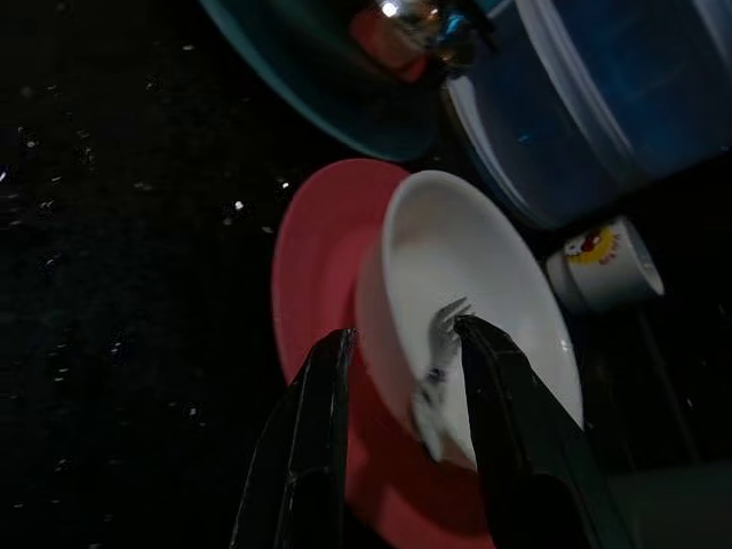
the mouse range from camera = not in frame
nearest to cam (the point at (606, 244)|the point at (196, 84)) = the point at (196, 84)
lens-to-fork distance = 221 mm
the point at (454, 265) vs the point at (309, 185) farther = the point at (454, 265)
